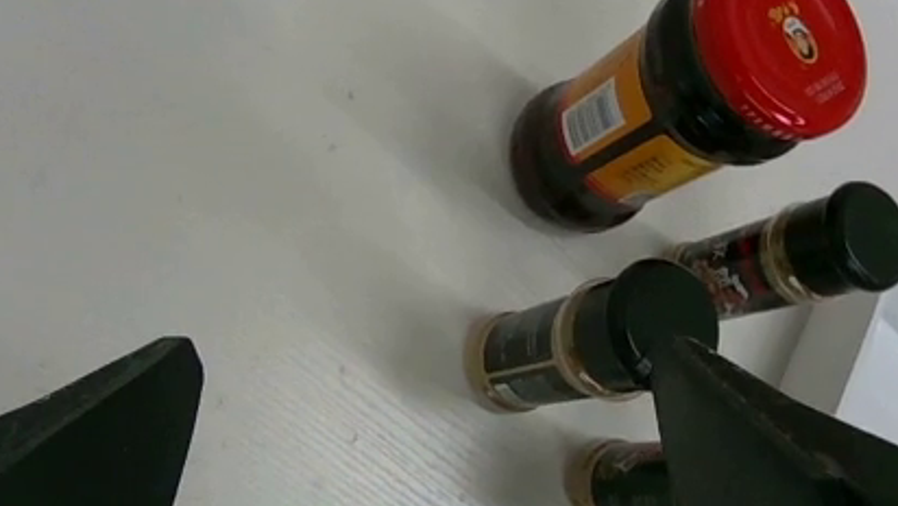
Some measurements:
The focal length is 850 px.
Q: In the photo, does the red lid @ (x=779, y=33) appear to the left of the hand?
A: No
Q: How far is the red-lidded jar @ (x=744, y=66) from the end of the gripper fingers? Write numbers in words.
A: Fifteen centimetres
Q: What is the separation between the fingertips and the small dark black-capped jar @ (x=846, y=241)? Write numbers in words.
A: Twenty-one centimetres
